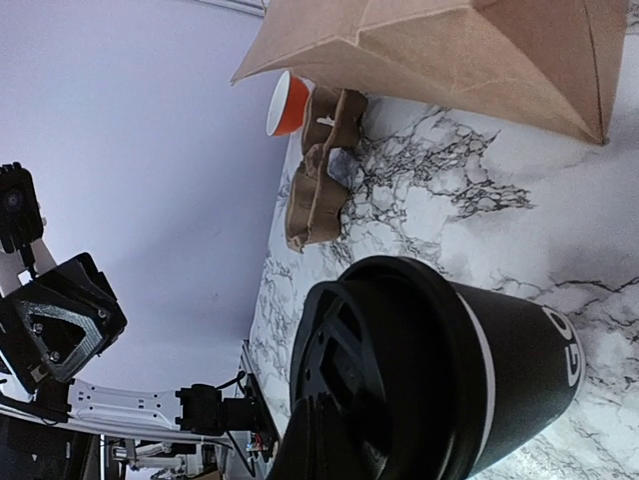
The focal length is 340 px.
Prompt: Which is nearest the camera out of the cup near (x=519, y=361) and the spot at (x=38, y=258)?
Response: The cup near (x=519, y=361)

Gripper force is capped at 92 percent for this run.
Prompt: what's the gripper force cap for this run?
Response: 92 percent

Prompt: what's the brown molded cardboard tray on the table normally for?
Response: carrying drinks

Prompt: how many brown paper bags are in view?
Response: just one

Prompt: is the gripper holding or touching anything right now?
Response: It's right at the lid of the black takeaway cup and looks to be touching it.

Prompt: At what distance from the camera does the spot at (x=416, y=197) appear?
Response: 270 mm

